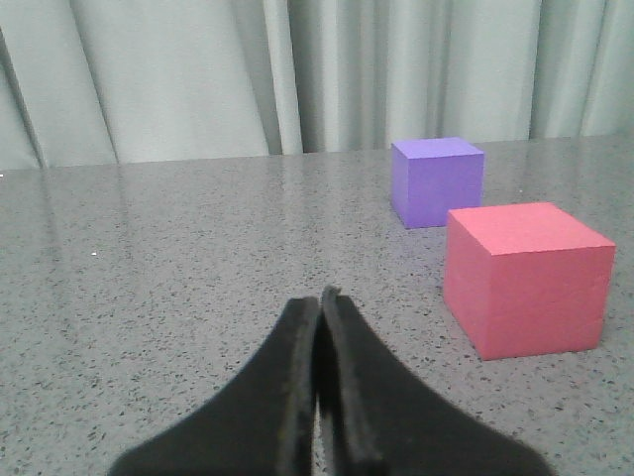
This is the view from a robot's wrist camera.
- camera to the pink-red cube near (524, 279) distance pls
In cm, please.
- Somewhere near 22.7 cm.
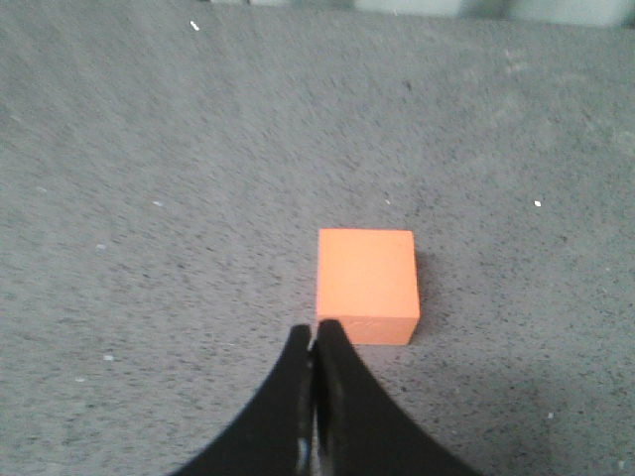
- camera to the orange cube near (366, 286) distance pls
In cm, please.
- Somewhere near 30.1 cm.
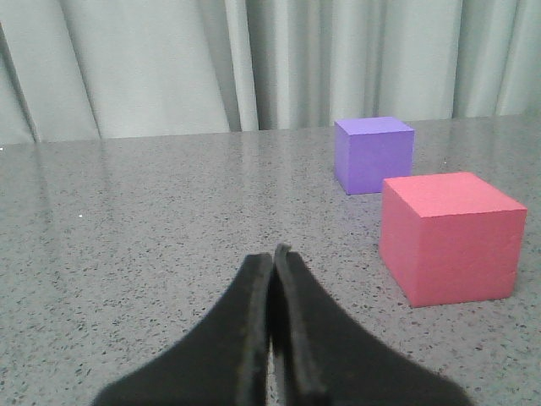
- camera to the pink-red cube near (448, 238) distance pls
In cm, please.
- Somewhere near 22.6 cm.
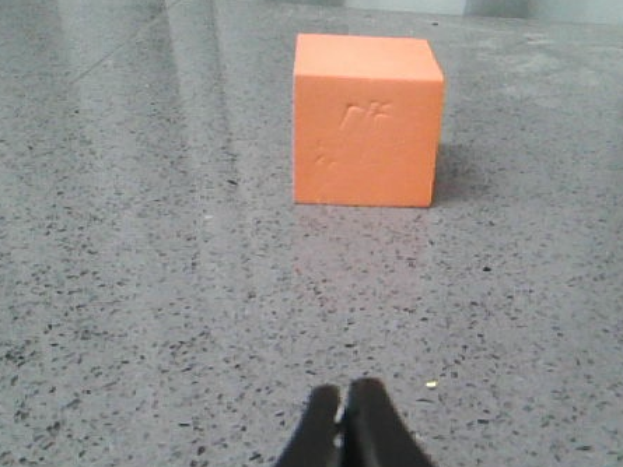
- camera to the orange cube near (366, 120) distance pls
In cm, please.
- Somewhere near 28.5 cm.
